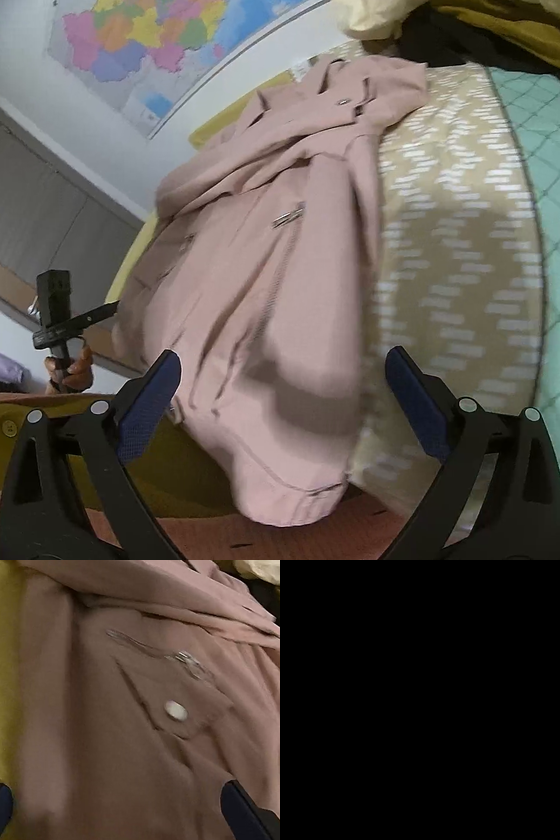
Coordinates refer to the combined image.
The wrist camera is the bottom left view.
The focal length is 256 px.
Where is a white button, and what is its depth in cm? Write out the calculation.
Pixel: (175, 712)
Endpoints: (165, 703), (186, 718)
Apparent span = sqrt((186 - 165)**2 + (718 - 703)**2) = 26 px
Actual span ~ 1.7 cm
Depth = focal length * actual span / apparent span = 256 * 1.7 / 26 = 16.7 cm
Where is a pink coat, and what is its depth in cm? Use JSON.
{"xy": [156, 718], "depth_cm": 15.3}
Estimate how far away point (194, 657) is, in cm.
20.2
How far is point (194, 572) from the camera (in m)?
0.299
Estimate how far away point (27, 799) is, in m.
0.110
